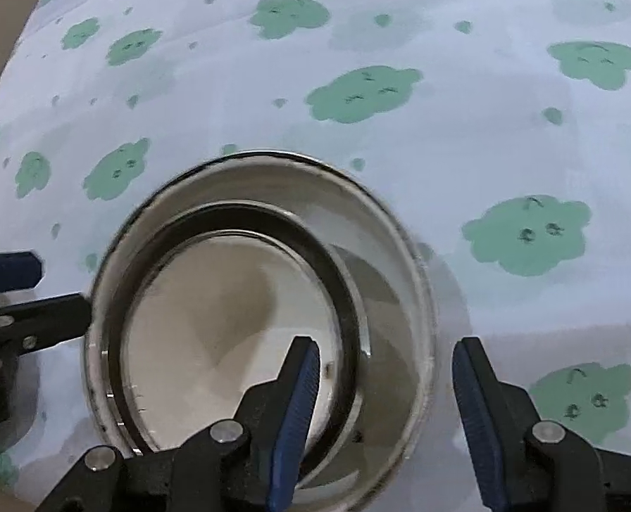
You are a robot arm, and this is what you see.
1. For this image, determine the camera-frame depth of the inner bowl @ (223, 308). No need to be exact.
Along the camera's viewing axis, the inner bowl @ (223, 308) is 20 cm out.
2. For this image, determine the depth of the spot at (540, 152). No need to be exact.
Along the camera's viewing axis, the spot at (540, 152) is 21 cm out.
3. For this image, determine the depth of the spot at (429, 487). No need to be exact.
Along the camera's viewing axis, the spot at (429, 487) is 18 cm out.
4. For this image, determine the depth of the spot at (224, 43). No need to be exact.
Along the camera's viewing axis, the spot at (224, 43) is 30 cm out.
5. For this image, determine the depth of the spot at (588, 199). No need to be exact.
Along the camera's viewing axis, the spot at (588, 199) is 19 cm out.
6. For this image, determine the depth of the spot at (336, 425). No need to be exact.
Along the camera's viewing axis, the spot at (336, 425) is 15 cm out.
